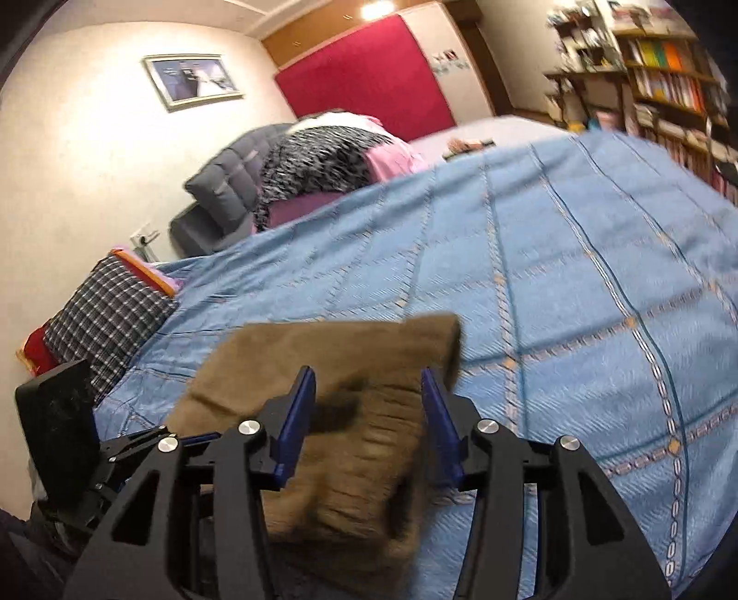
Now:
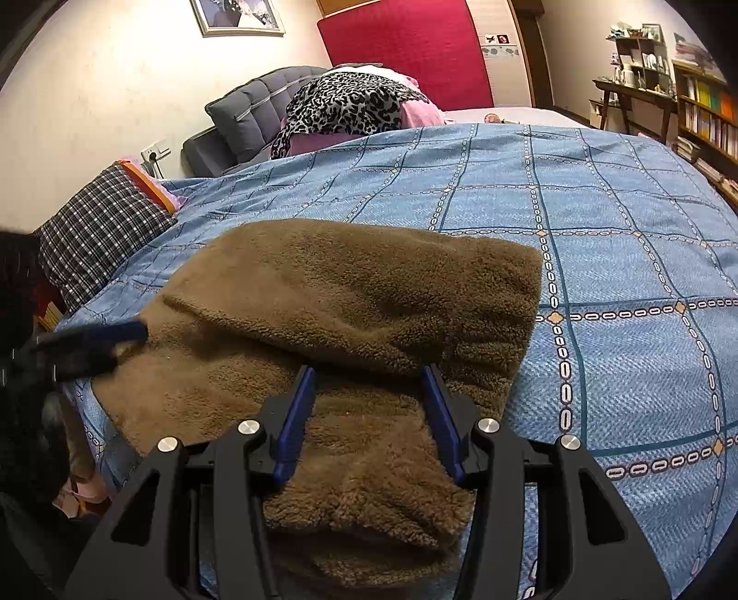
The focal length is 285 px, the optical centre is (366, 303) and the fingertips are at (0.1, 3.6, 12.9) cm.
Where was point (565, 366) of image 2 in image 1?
[512, 408]
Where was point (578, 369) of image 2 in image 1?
[523, 410]
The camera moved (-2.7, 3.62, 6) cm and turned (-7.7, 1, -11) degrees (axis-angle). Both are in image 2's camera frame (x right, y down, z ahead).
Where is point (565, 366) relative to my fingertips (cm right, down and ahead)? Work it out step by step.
Same point in image 1: (512, 408)
Lens distortion: too large to triangulate
Depth: about 13.6 cm
Right of the camera: about 11.9 cm
Down from the camera: about 3.7 cm
Offset = (right, down, depth) - fingertips = (11.9, 3.7, 13.6) - (0.1, 3.6, 12.9) = (11.8, 0.1, 0.7) cm
Between the fingers? no
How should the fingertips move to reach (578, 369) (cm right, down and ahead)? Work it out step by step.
Same point in image 1: (523, 410)
Lens distortion: too large to triangulate
Depth: about 13.0 cm
Right of the camera: about 12.5 cm
Down from the camera: about 3.9 cm
Offset = (right, down, depth) - fingertips = (12.5, 3.9, 13.0) - (0.1, 3.6, 12.9) = (12.4, 0.3, 0.1) cm
Between the fingers? no
